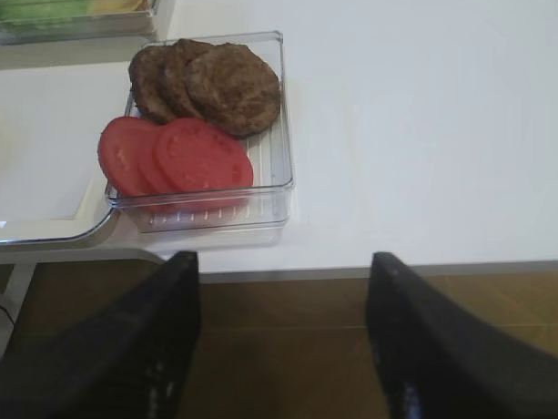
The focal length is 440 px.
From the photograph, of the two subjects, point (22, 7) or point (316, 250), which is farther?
point (22, 7)

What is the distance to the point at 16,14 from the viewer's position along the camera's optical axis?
465 mm

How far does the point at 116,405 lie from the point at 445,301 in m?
0.063

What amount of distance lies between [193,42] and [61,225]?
0.192 meters

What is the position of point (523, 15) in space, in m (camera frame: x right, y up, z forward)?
(0.273, 0.216, 0.488)

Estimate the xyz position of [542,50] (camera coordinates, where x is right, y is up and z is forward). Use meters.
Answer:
(0.271, 0.163, 0.451)

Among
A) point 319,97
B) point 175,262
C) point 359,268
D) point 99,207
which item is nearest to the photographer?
point 175,262

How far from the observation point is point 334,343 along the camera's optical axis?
1.140 meters

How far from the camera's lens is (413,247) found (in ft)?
1.078

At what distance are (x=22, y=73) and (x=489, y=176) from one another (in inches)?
18.95

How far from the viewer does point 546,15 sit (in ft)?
1.596

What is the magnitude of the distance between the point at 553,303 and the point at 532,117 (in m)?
0.950

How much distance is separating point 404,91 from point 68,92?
1.113 ft

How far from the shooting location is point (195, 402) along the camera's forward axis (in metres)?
1.099

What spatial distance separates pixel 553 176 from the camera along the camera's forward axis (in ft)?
1.174

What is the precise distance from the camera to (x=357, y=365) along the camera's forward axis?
110.6cm

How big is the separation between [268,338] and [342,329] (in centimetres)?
19.1

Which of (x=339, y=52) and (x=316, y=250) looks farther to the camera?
(x=339, y=52)

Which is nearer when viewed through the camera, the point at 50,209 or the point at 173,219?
the point at 173,219

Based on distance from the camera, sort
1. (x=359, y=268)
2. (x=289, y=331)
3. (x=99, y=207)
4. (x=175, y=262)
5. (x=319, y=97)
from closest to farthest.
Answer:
(x=175, y=262)
(x=359, y=268)
(x=99, y=207)
(x=319, y=97)
(x=289, y=331)

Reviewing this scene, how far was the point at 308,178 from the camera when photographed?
0.373 metres

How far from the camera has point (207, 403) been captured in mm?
1094

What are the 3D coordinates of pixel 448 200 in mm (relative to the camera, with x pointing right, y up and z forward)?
(134, 7, 351)
